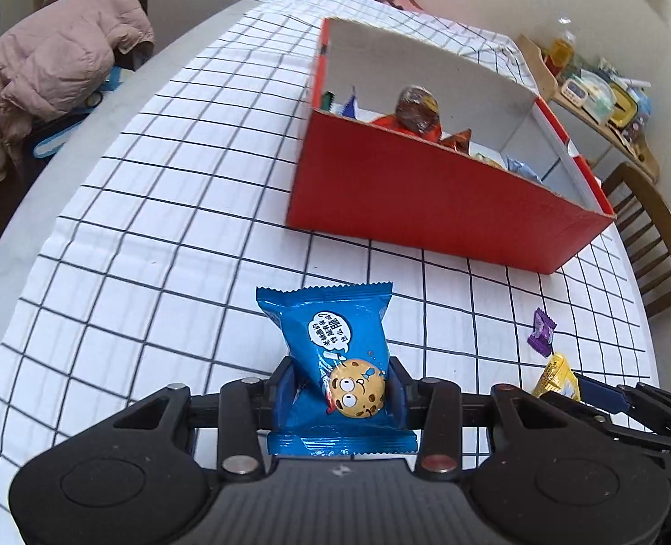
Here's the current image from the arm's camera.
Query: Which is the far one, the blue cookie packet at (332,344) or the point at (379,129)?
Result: The point at (379,129) is farther.
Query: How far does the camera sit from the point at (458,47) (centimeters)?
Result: Its depth is about 64.3 cm.
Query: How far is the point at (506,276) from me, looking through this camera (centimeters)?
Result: That's 29.4 cm.
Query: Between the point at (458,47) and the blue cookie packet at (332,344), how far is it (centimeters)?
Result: Roughly 81.7 cm.
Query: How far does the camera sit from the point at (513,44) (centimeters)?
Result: Approximately 64.8 cm.
